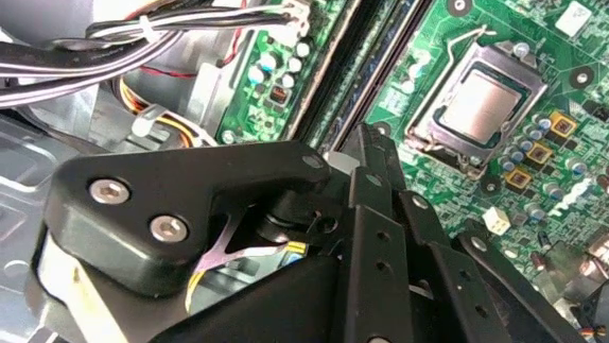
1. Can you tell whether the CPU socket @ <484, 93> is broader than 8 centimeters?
no
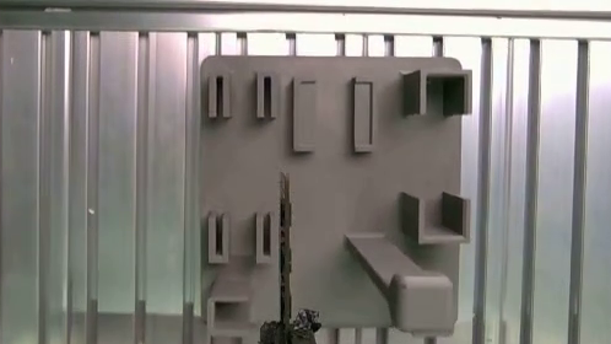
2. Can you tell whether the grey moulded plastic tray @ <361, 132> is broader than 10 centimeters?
yes
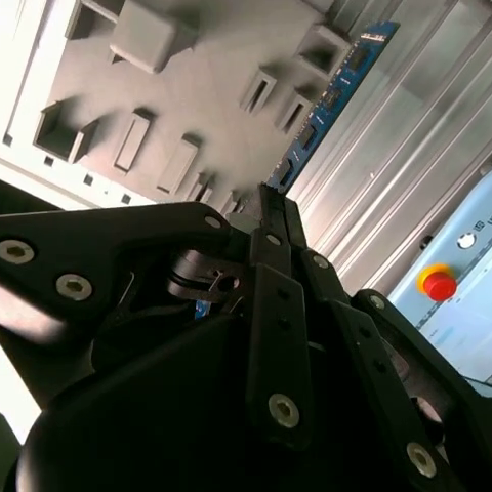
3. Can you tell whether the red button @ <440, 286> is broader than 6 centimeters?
no
